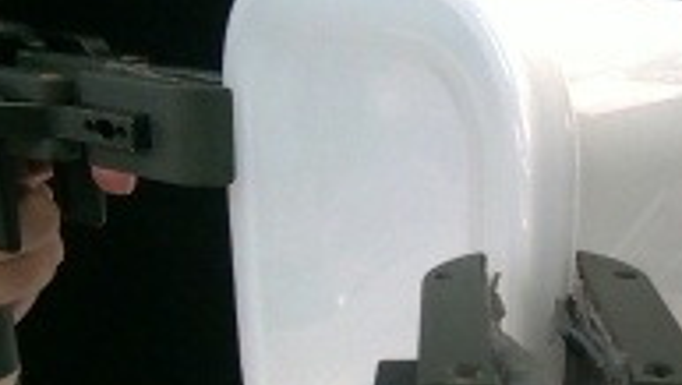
Taking 18 centimetres as the threshold, is the surface at (496, 171) beyond it from the camera? No
Range to the surface at (100, 5)? Round it. Write numbers in words. One hundred fifteen centimetres
Okay, the surface at (471, 83) versus the surface at (383, 54): which one's closer to the camera? The surface at (471, 83)
How far away does the surface at (514, 114) sit from the point where this was shot? Round it. Write numbers in words. Ten centimetres
Checking: how far is the surface at (178, 22) from my camera right now? Round it. Write numbers in words. One hundred twenty centimetres
What is the true 3D distance from the surface at (471, 83) to the surface at (178, 22)? Round it. Write numbers in words. One hundred fourteen centimetres
What is the depth value of the surface at (114, 294)? Round it. Write numbers in words. One hundred twenty-four centimetres
